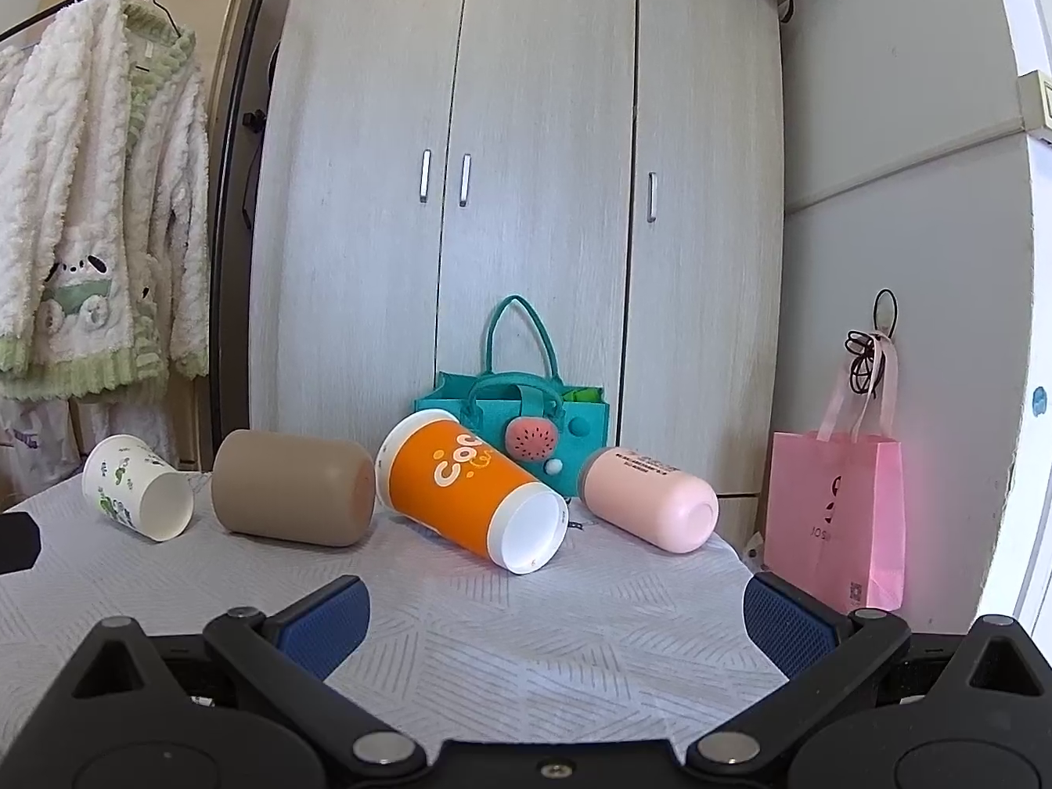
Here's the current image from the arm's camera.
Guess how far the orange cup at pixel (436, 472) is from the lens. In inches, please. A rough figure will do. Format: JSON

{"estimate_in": 15}

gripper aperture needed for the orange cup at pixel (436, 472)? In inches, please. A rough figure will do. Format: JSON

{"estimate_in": 3}

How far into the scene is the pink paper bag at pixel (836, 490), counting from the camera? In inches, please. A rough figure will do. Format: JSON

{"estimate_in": 34}

